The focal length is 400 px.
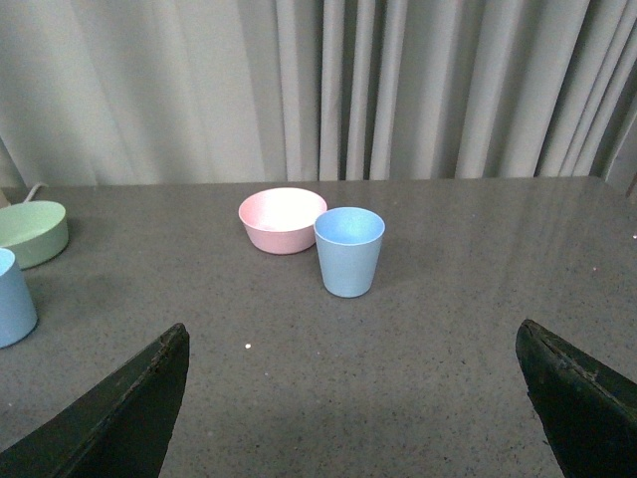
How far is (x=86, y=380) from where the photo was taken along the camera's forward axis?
364 millimetres

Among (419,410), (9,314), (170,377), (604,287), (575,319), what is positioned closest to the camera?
(170,377)

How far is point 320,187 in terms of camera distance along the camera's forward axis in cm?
70.3

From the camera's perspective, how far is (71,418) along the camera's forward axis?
6.6 centimetres

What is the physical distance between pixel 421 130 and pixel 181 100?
16.13 inches

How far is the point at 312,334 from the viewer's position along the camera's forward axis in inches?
16.11

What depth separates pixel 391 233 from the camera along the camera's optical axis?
0.57 meters

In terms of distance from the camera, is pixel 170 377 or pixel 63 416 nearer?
pixel 63 416

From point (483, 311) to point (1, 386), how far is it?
482mm

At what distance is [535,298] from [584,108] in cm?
37.7

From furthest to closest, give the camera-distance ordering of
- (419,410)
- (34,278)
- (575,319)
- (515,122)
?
(515,122) > (34,278) > (575,319) > (419,410)

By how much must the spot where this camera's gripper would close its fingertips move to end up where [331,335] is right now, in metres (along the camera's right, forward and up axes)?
(0.006, 0.307, -0.071)

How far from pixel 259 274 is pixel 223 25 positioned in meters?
0.37

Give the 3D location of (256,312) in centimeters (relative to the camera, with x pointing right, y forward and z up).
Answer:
(-6.9, 43.8, -7.5)

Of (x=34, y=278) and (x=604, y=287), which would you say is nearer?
(x=604, y=287)

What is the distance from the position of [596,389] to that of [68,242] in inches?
25.27

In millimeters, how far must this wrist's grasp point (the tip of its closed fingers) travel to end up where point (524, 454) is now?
286

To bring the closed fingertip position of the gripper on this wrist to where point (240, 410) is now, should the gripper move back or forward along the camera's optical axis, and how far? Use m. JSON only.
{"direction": "forward", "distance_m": 0.236}

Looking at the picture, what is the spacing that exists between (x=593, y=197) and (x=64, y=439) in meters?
0.78

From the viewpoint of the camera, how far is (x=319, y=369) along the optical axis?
1.219 ft

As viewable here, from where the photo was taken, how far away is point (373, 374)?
36.5cm

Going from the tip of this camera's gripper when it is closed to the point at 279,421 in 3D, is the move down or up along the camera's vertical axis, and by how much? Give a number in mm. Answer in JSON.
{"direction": "down", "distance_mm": 125}

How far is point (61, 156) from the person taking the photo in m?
0.72

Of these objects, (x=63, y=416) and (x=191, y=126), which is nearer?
(x=63, y=416)

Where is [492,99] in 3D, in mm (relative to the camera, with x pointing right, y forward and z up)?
(279, 635, 233)

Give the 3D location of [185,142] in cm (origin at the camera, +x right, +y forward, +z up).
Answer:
(-23.5, 69.7, 17.8)

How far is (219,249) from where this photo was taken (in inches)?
21.45
